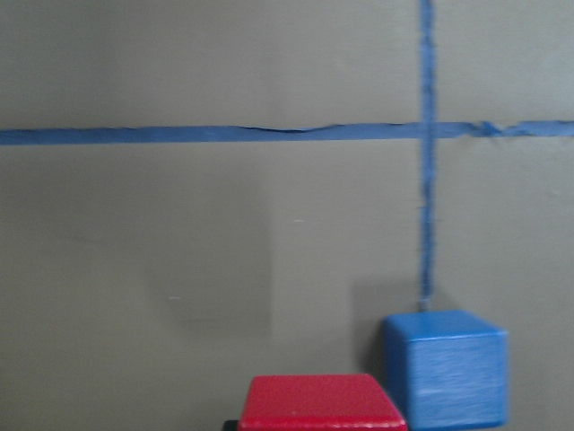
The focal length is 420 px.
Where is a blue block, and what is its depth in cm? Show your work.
Location: (447, 356)
Opposite edges: (387, 373), (507, 367)
Apparent size = √((507 − 387)² + (373 − 367)²) = 120 px
Actual size ≈ 6.5 cm
Distance = focal length × actual size ÷ apparent size = 420 × 6.5 ÷ 120 = 22.8 cm
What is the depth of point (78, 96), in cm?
25.3
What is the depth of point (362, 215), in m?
0.259
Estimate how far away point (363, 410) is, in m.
0.136
